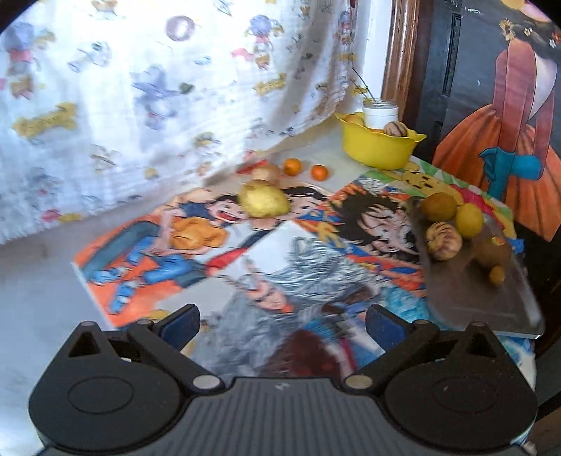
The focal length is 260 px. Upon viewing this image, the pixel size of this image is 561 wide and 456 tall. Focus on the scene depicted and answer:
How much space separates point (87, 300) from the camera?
0.714ft

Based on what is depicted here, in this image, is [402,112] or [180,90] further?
[402,112]

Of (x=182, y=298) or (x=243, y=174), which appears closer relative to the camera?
(x=182, y=298)

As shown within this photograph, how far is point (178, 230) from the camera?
31.7 centimetres

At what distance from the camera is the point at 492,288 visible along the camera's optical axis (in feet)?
0.917

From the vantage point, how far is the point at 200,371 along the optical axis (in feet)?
0.208

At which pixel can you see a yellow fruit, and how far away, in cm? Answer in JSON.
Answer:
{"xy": [263, 202], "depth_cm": 33.3}

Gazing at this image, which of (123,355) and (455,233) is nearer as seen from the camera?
(123,355)

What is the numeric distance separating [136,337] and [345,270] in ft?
0.808

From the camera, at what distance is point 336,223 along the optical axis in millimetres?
365

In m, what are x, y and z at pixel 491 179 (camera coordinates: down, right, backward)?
(-0.227, 0.734, -0.674)

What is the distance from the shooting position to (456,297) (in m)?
0.269

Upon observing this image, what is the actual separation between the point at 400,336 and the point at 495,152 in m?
0.924

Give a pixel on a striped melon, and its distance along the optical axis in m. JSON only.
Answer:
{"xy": [443, 242], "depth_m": 0.296}

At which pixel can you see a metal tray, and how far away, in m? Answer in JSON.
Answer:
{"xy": [466, 302], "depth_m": 0.262}

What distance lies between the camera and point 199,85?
255 mm

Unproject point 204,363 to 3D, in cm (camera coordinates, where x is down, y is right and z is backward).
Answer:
(9.2, -6.0, -17.7)

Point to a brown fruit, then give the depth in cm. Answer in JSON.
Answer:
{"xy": [267, 173], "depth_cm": 40.1}

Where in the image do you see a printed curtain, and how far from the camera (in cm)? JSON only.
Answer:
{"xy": [157, 88], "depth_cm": 22.0}

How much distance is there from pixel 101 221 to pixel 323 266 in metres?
0.287

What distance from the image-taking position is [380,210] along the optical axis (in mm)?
411

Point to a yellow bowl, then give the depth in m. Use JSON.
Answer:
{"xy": [378, 147], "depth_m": 0.499}

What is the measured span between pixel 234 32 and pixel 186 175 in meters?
0.201
